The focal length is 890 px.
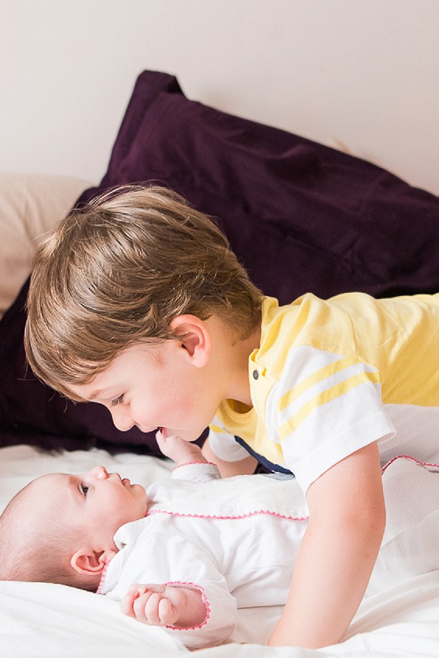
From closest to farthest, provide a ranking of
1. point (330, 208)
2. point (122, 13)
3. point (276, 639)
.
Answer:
1. point (276, 639)
2. point (330, 208)
3. point (122, 13)

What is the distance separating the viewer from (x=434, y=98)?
194 centimetres

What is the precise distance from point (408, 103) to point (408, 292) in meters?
0.64

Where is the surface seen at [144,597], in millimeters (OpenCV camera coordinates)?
(-81, 288, 958)

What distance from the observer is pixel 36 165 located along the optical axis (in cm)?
199

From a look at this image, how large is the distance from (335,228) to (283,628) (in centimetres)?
76

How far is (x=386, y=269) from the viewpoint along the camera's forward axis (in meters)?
1.50

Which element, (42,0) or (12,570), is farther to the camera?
(42,0)

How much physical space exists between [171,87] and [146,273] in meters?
0.80

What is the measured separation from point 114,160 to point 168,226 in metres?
0.69

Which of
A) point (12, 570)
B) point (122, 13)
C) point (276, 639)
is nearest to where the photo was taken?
point (276, 639)

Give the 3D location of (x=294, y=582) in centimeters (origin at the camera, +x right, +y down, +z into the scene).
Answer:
(8, 27, 95)

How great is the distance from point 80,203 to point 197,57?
0.48m

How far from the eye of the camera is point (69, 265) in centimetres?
104

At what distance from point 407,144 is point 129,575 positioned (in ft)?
4.10

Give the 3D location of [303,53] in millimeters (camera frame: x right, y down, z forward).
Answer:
(181, -595, 1926)

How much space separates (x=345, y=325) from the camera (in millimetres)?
1046

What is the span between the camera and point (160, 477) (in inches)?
56.9

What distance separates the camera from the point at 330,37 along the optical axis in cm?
192

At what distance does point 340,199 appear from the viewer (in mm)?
1542

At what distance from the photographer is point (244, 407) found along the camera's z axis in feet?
3.92

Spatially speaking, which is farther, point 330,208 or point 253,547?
point 330,208

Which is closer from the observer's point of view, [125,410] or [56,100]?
[125,410]
